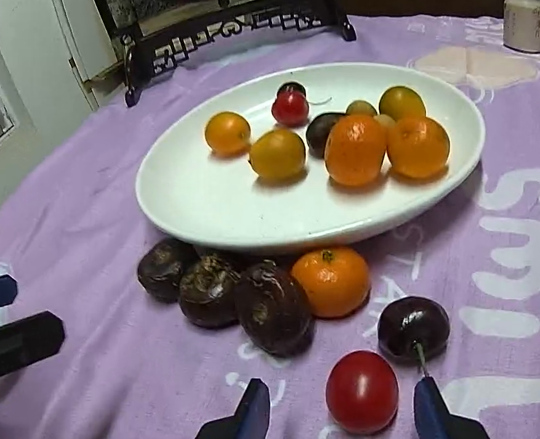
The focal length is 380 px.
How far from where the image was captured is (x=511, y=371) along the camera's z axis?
128 millimetres

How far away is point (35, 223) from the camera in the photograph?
366mm

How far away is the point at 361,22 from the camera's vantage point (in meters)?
0.636

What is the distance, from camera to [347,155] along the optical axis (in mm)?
222

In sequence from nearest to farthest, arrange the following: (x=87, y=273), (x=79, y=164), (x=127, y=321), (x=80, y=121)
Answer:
(x=127, y=321)
(x=87, y=273)
(x=79, y=164)
(x=80, y=121)

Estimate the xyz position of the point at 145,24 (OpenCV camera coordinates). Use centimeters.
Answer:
(-56.3, -85.2, 142.4)

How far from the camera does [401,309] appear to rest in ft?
0.481

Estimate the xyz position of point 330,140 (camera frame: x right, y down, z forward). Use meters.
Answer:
(0.036, -0.050, 0.231)

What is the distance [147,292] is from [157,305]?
1.6 cm

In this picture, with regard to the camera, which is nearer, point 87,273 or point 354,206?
point 354,206

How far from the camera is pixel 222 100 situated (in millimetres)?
363

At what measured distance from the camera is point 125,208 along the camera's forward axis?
317 millimetres

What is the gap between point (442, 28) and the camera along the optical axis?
1.802ft

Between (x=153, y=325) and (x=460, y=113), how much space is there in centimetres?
25.7

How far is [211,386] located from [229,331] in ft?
0.104

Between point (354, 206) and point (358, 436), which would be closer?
point (358, 436)

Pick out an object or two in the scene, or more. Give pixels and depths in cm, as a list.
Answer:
- mandarin (330, 282): 16.8 cm
- red tomato (362, 391): 12.4 cm
- dark cherry (413, 328): 13.9 cm
- pale drink can (525, 29): 40.2 cm
- white oval plate (224, 215): 25.7 cm

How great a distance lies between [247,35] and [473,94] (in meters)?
0.437
